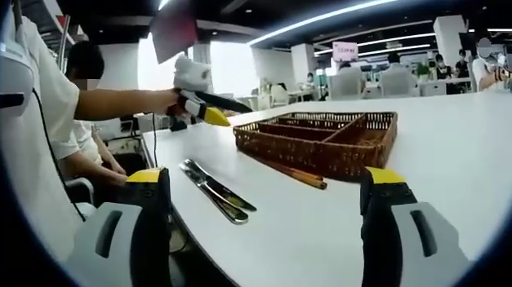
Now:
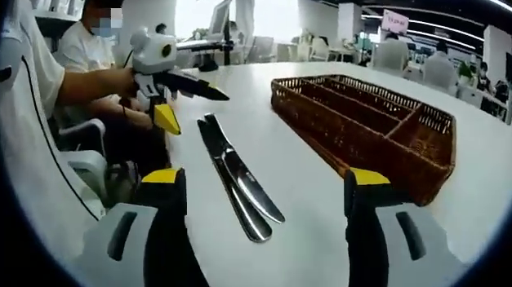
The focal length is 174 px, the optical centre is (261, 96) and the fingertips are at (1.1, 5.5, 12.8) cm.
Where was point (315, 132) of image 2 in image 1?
[273, 157]
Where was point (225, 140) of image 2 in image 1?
[204, 173]
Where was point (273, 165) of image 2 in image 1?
[243, 182]
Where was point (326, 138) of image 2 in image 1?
[281, 158]
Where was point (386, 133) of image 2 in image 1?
[322, 139]
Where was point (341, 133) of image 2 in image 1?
[291, 151]
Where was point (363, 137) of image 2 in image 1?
[306, 148]
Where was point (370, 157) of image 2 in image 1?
[315, 161]
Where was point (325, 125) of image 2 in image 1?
[278, 149]
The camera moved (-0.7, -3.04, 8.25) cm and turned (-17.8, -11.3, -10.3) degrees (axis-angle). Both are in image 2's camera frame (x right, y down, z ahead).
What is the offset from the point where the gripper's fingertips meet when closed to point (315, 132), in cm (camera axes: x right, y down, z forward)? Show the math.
Same point in image 1: (273, 157)
Lens distortion: small
Without the rotation = (273, 157) rotated by (17.8, 11.3, 10.3) degrees = (301, 106)
Disparity in y = 106 - 132 = -26 px
Pixels from centre = 106 - 96 = 10 px
Depth = (focal length * move down - pixels from centre * move ahead) / disparity = (174 * (-3.04) - 10 * 8.25) / (-26) = (-528.96 - 82.5) / (-26) = -611.46 / (-26) = 23.5 cm
Right of the camera ≈ 7.7 cm
Down from the camera ≈ 5.1 cm
Offset = (right, down, depth) - fingertips = (7.7, 5.1, 23.5) - (1.1, 5.5, 12.8) = (6.6, -0.4, 10.7) cm
Would closing now pinch that exact spot? no
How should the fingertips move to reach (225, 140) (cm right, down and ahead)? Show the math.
Same point in image 1: (204, 173)
Lens distortion: too large to triangulate
Estimated depth ≈ 22.9 cm
Right of the camera ≈ -4.9 cm
Down from the camera ≈ 6.1 cm
Offset = (right, down, depth) - fingertips = (-4.9, 6.1, 22.9) - (1.1, 5.5, 12.8) = (-6.0, 0.6, 10.1) cm
Would closing now pinch that exact spot? no
